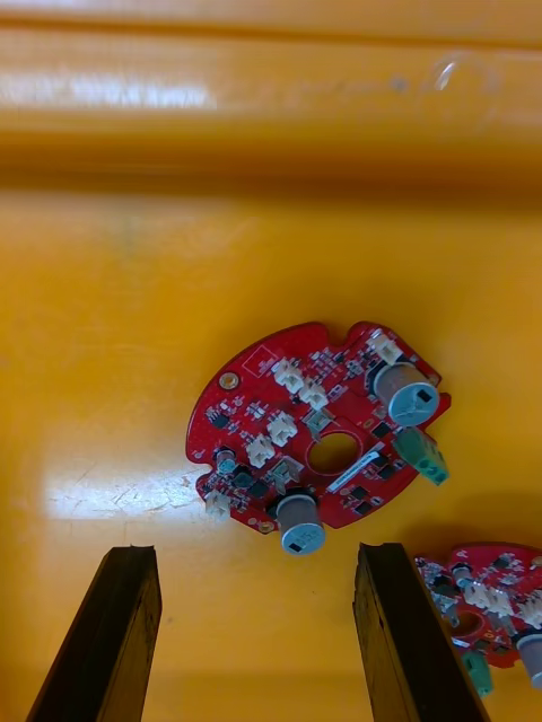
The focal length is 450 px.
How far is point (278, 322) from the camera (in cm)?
15.1
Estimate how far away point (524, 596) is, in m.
0.181
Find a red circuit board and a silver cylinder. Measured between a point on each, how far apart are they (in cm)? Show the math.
Red circuit board: at (349, 375), depth ~ 14.7 cm
Silver cylinder: at (299, 525), depth ~ 15.5 cm
Difference in the image plane ~ 5.5 cm
Depth difference = 15.5 - 14.7 = 0.8 cm
Total distance = sqrt(difference in the image plane**2 + depth difference**2) = sqrt(5.5**2 + 0.8**2) = 5.6 cm
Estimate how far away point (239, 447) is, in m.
0.155
